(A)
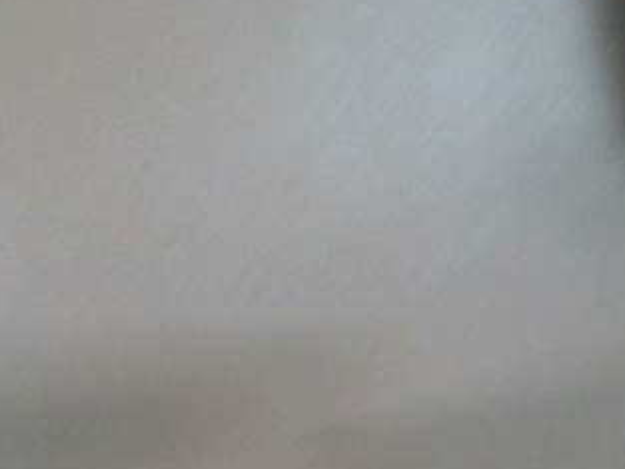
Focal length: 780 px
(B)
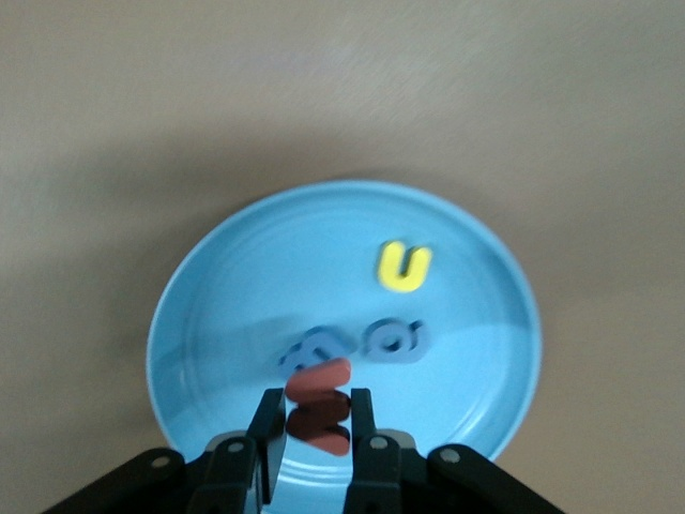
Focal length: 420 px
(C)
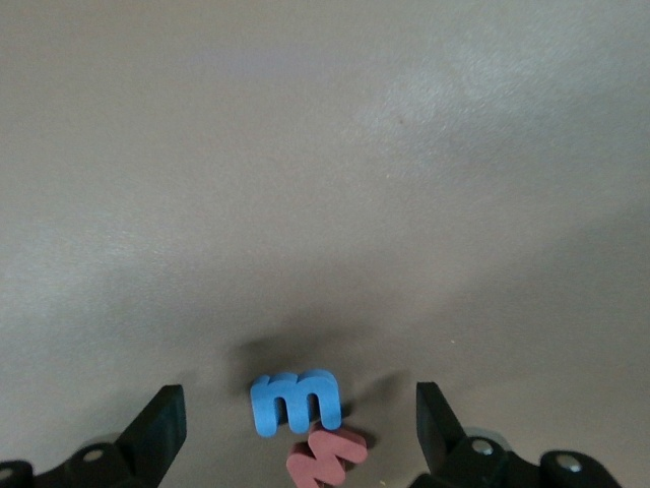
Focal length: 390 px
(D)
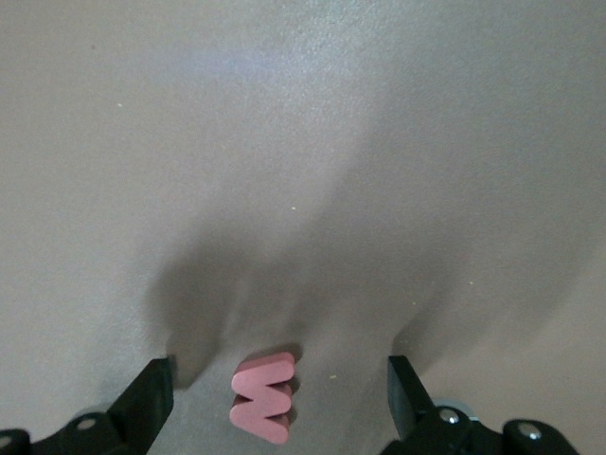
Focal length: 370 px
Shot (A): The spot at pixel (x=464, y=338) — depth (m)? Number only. 0.226
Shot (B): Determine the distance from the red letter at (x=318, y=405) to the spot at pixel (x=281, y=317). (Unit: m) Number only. 0.083
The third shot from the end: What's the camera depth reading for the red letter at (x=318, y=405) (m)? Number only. 0.139
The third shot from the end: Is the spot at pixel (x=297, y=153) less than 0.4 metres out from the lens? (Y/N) Y
